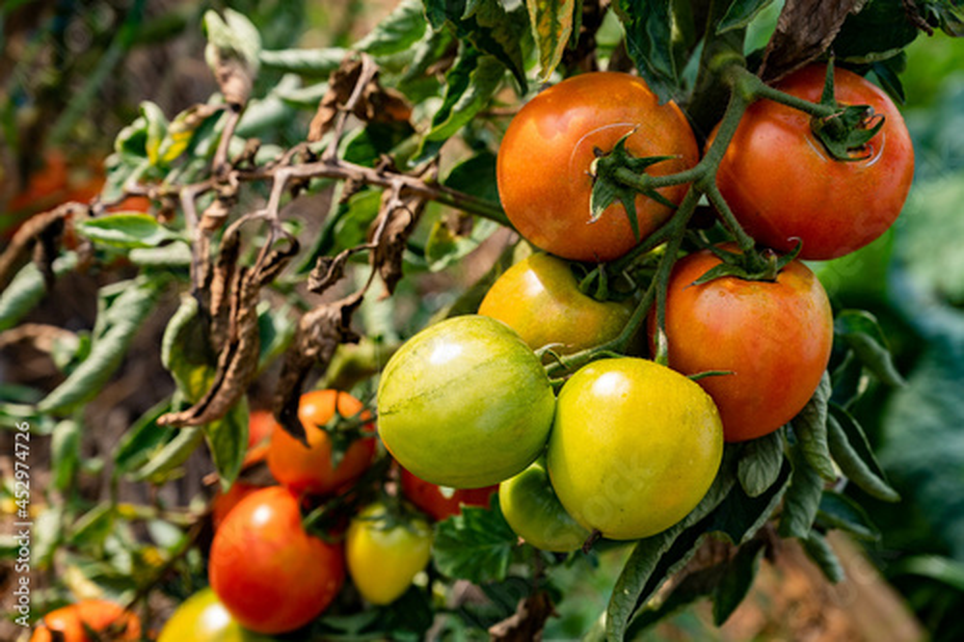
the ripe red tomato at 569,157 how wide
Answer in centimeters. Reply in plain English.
Side to side, the width of the ripe red tomato at 569,157 is about 6.4 centimeters.
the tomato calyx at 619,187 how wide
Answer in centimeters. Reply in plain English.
Side to side, the width of the tomato calyx at 619,187 is about 3.2 centimeters.
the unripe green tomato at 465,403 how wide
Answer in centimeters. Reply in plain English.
Side to side, the width of the unripe green tomato at 465,403 is about 5.4 centimeters.
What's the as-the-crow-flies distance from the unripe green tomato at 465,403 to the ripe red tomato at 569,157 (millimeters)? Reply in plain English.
As the crow flies, the unripe green tomato at 465,403 to the ripe red tomato at 569,157 is 91 millimeters.
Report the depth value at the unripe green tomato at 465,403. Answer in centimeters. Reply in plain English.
The distance from the camera to the unripe green tomato at 465,403 is 33.8 centimeters.
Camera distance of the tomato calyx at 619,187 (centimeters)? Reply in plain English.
The estimated depth of the tomato calyx at 619,187 from the camera is 35.5 centimeters.
